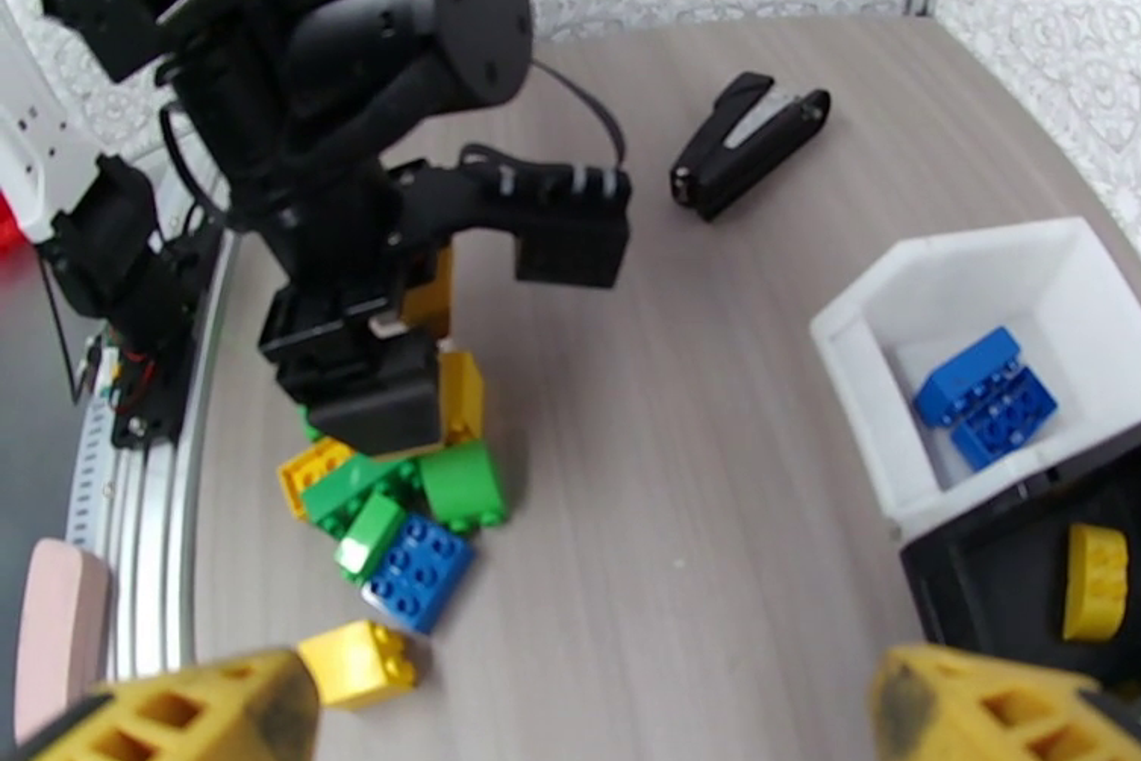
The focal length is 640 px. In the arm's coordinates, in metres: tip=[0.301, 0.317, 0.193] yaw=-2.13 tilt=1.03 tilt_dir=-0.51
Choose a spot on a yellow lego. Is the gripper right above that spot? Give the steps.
Yellow lego: at (1096, 599)
Going straight down, the gripper lands at: (644, 718)
Offset right in the image ≈ 0.231 m
Offset up in the image ≈ 0.016 m
Image right, in the arm's axes = (cos(yaw), sin(yaw)) = (cos(-2.13), sin(-2.13)) = (-0.531, -0.848)
Image up, in the arm's axes = (-sin(yaw), cos(yaw)) = (0.848, -0.531)
Move = offset right × image right + offset up × image up = 0.231 × (-0.531, -0.848) + 0.016 × (0.848, -0.531) = (-0.109, -0.204) m
Target = tip + move = (0.301, 0.317) + (-0.109, -0.204) = (0.192, 0.113) m
Length of the move = √((-0.109)² + (-0.204)²) = 0.231 m
Lined up (within 0.02 m)? 0.231 ≥ 0.02, so no
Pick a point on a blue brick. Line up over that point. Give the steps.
Blue brick: at (956, 385)
Going straight down, the gripper lands at: (644, 718)
Offset right in the image ≈ 0.163 m
Offset up in the image ≈ 0.137 m
Image right, in the arm's axes = (cos(yaw), sin(yaw)) = (cos(-2.13), sin(-2.13)) = (-0.531, -0.848)
Image up, in the arm's axes = (-sin(yaw), cos(yaw)) = (0.848, -0.531)
Move = offset right × image right + offset up × image up = 0.163 × (-0.531, -0.848) + 0.137 × (0.848, -0.531) = (0.030, -0.211) m
Target = tip + move = (0.301, 0.317) + (0.030, -0.211) = (0.331, 0.106) m
Length of the move = √(0.030² + (-0.211)²) = 0.213 m
Already lined up (within 0.02 m)? 0.213 ≥ 0.02, so no
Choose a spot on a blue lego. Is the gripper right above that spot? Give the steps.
Blue lego: at (423, 567)
Going straight down, the gripper lands at: (644, 718)
Offset right in the image ≈ -0.098 m
Offset up in the image ≈ 0.066 m
Image right, in the arm's axes = (cos(yaw), sin(yaw)) = (cos(-2.13), sin(-2.13)) = (-0.531, -0.848)
Image up, in the arm's axes = (-sin(yaw), cos(yaw)) = (0.848, -0.531)
Move = offset right × image right + offset up × image up = -0.098 × (-0.531, -0.848) + 0.066 × (0.848, -0.531) = (0.108, 0.048) m
Target = tip + move = (0.301, 0.317) + (0.108, 0.048) = (0.409, 0.365) m
Length of the move = √(0.108² + 0.048²) = 0.118 m
Lined up (within 0.02 m)? 0.118 ≥ 0.02, so no
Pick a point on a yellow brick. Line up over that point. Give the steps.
Yellow brick: at (309, 466)
Going straight down, the gripper lands at: (644, 718)
Offset right in the image ≈ -0.174 m
Offset up in the image ≈ 0.122 m
Image right, in the arm's axes = (cos(yaw), sin(yaw)) = (cos(-2.13), sin(-2.13)) = (-0.531, -0.848)
Image up, in the arm's axes = (-sin(yaw), cos(yaw)) = (0.848, -0.531)
Move = offset right × image right + offset up × image up = -0.174 × (-0.531, -0.848) + 0.122 × (0.848, -0.531) = (0.196, 0.083) m
Target = tip + move = (0.301, 0.317) + (0.196, 0.083) = (0.497, 0.400) m
Length of the move = √(0.196² + 0.083²) = 0.213 m
Already lined up (within 0.02 m)? 0.213 ≥ 0.02, so no
